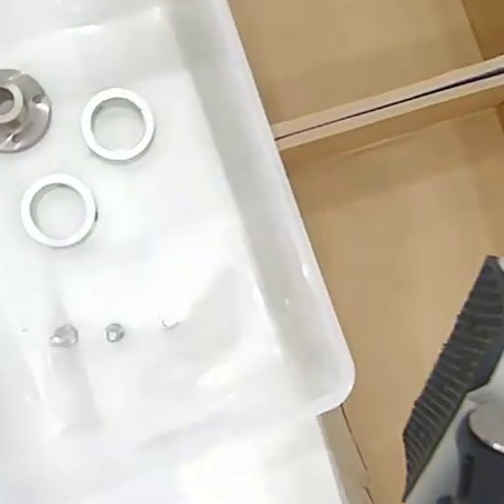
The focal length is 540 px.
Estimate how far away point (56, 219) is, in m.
0.366
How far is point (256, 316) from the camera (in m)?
0.377
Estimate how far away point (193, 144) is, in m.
0.375
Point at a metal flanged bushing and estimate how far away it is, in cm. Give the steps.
Location: (7, 104)
Edges: (7, 69), (7, 152)
Size in pixels = 152 - 69 = 83 px
True size ≈ 5.3 cm
Depth = focal length * true size / size in pixels = 540 * 5.3 / 83 = 34.5 cm
